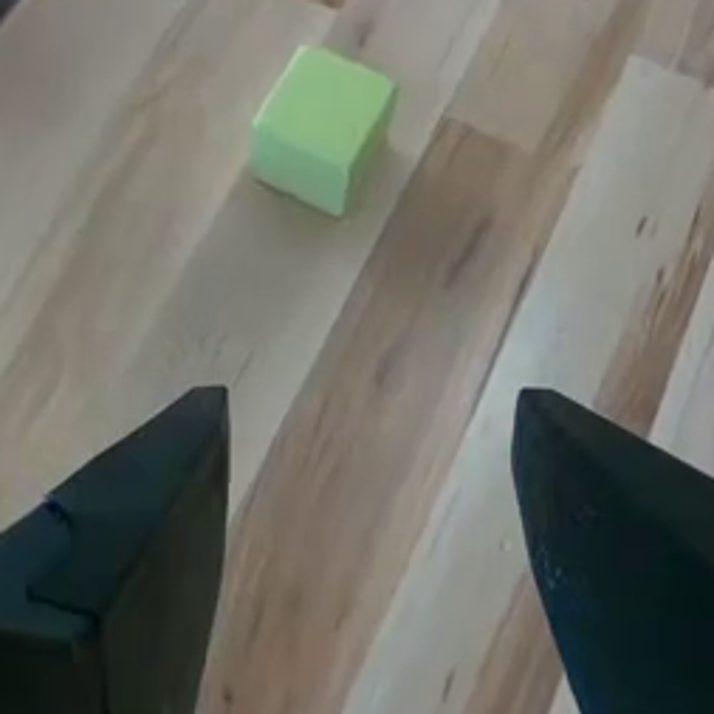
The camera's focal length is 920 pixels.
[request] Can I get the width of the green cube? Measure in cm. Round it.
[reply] Approx. 3 cm
